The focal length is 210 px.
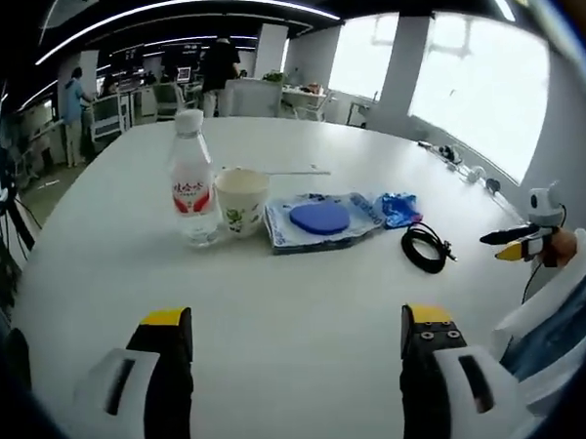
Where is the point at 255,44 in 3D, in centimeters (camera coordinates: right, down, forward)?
(-105.6, -476.9, 404.5)

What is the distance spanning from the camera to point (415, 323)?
0.08m

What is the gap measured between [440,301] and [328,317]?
0.19 m

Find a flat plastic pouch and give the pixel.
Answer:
[282, 234]

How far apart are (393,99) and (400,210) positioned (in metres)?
2.84

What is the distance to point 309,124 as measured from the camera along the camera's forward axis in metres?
0.92

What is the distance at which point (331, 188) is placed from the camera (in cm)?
45.1

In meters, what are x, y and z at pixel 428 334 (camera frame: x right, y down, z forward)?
(0.062, 0.053, 0.069)

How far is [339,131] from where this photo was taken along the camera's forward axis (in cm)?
92.1

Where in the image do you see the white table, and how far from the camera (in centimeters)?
(299,309), 22.2 centimeters

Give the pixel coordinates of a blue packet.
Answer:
[399,209]

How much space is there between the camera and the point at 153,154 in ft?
1.57

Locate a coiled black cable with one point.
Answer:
(425, 249)

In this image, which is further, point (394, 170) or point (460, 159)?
point (460, 159)

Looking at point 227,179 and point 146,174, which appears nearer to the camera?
point 227,179

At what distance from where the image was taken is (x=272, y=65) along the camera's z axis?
4.42 meters

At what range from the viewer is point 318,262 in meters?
0.28

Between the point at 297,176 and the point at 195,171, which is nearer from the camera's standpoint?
the point at 195,171

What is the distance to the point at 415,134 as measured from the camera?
217.6cm

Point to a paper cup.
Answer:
(238,201)

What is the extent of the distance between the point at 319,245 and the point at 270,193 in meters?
0.15

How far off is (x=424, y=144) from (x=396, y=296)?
1.46 m
